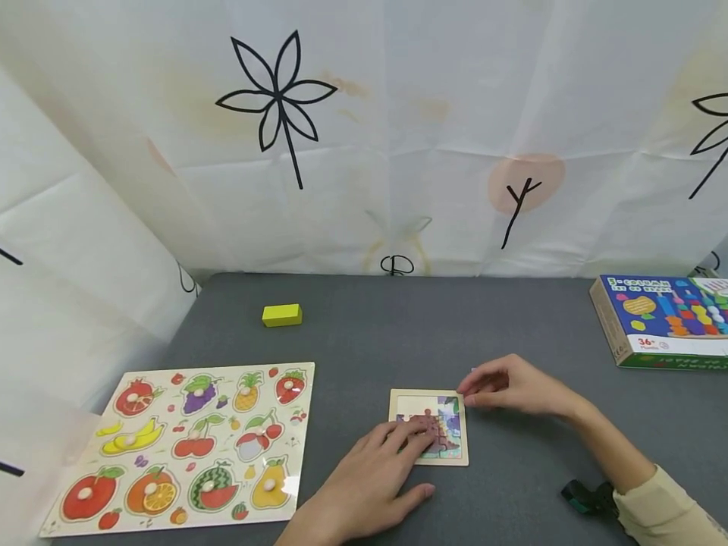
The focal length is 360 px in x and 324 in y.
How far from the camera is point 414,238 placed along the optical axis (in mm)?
638

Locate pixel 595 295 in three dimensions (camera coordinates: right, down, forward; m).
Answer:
(0.419, 0.045, 0.595)

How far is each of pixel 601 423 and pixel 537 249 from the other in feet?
1.13

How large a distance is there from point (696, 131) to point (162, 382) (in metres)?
0.86

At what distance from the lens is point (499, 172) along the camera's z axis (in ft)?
1.61

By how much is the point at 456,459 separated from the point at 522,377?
15.3 cm

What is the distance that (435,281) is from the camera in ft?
2.30

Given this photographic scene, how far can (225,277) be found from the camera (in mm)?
775

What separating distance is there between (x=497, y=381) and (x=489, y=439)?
0.09 m

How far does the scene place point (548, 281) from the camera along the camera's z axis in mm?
662

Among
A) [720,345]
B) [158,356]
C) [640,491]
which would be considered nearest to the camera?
[640,491]

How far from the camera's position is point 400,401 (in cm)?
52.6

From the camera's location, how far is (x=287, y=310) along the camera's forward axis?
0.64 metres

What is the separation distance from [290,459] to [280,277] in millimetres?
391

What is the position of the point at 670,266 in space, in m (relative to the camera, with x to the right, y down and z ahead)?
(0.572, -0.014, 0.596)

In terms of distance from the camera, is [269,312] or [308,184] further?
[269,312]

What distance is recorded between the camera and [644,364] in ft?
1.59

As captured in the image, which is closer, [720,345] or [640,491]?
[640,491]

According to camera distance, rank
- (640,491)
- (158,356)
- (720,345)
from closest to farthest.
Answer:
(640,491), (720,345), (158,356)

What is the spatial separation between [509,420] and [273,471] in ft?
1.06

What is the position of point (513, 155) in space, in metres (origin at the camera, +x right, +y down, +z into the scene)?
(0.206, -0.180, 0.468)

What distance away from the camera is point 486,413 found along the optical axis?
1.603ft
